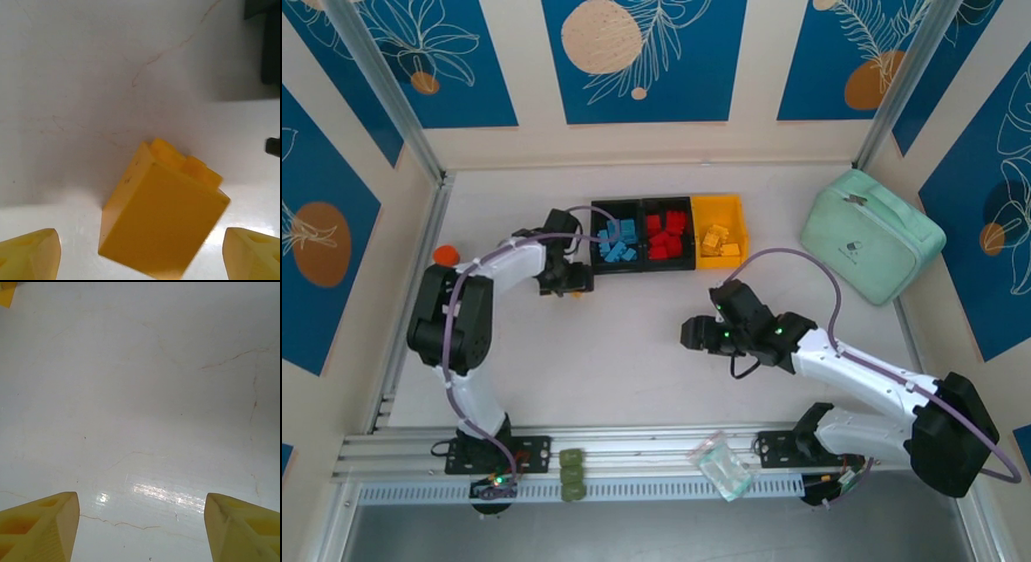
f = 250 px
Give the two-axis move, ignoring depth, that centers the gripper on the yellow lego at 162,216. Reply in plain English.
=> Aligning the claw with the yellow lego at 162,216 in the gripper's frame takes 0.7 cm to the right and 1.7 cm up.
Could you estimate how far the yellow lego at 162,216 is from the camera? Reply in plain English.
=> Along the camera's viewing axis, the yellow lego at 162,216 is 8.1 cm out.
